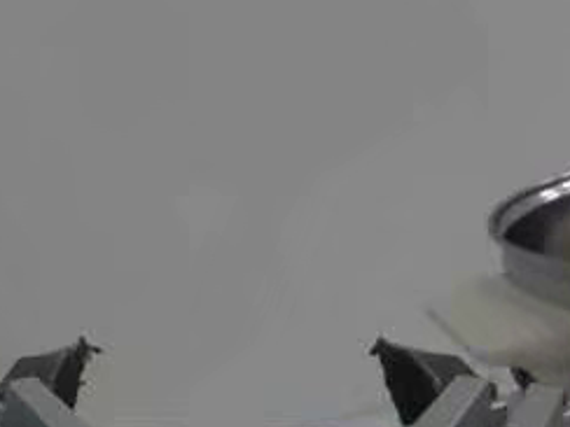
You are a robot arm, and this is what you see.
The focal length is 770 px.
Query: Pixel 414,75: more than 1.4 m from the lens or not?
Result: no
Query: Could you work out the distance between pixel 426,17 and pixel 414,75? In m, please.
Result: Close to 0.050 m.
Query: How far does pixel 87,85 lie from the point of view of this shot? In m, please.
Result: It's 0.641 m away.
Query: depth from camera for pixel 293,45
In m, please.
Result: Somewhere near 0.656 m.
Query: how far is it pixel 17,138 to pixel 255,388
In m, please.
Result: approx 0.311 m
Query: Could you estimate how far pixel 255,388 is from the camera? In m, please.
Result: Roughly 0.713 m.
